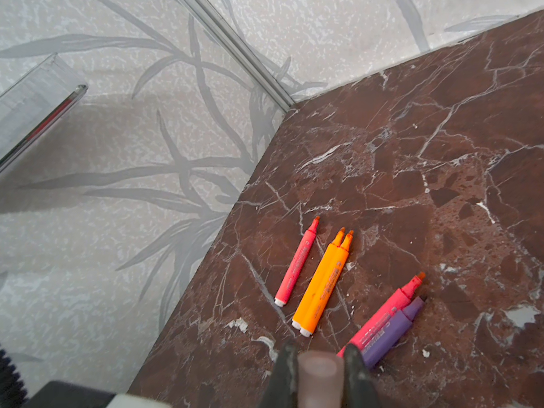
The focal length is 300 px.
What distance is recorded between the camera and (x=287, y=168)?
59.3 cm

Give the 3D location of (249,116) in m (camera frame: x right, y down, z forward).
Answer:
(-0.053, -0.207, 0.766)

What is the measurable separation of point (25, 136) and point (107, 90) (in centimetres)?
18.6

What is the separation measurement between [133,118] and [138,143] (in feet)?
0.153

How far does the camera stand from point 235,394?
38.1 centimetres

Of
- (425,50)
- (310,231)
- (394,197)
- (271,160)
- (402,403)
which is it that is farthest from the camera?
(271,160)

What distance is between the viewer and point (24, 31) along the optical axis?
545 millimetres

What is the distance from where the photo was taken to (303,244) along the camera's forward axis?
415mm

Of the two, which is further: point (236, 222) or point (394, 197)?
point (236, 222)

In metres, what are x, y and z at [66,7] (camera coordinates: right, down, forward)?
(-0.355, -0.326, 0.571)

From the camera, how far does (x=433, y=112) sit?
1.229 ft

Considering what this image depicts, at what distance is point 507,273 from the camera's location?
22.3 centimetres

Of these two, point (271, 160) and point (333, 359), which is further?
point (271, 160)

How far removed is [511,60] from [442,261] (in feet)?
0.843

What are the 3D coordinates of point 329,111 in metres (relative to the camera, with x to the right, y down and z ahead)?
(0.119, -0.176, 0.598)

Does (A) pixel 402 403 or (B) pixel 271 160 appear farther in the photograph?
(B) pixel 271 160

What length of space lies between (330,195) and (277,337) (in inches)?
7.65

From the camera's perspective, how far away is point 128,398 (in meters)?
0.115

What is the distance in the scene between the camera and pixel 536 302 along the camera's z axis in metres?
0.200

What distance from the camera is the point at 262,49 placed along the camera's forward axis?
2.326 ft

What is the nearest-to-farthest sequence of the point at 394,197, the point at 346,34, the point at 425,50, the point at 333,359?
1. the point at 333,359
2. the point at 394,197
3. the point at 425,50
4. the point at 346,34

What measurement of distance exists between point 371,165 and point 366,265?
14.6cm

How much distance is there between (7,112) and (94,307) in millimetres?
333
